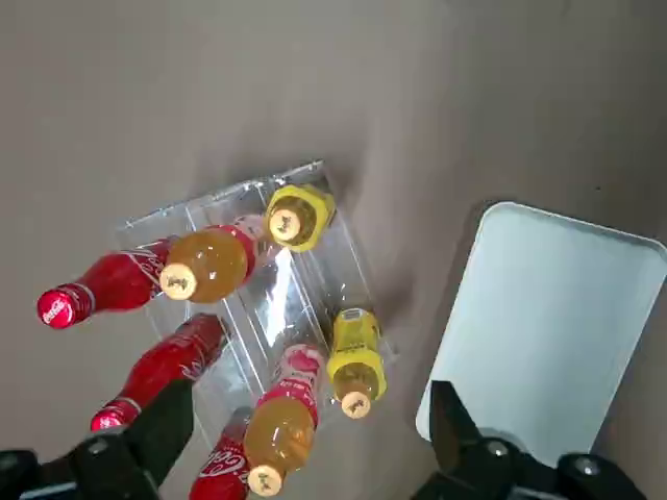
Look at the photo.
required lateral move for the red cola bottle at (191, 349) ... Left.
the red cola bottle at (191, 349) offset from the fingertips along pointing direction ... 23 cm.
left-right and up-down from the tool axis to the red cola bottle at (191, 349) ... 14 cm left, 7 cm down.
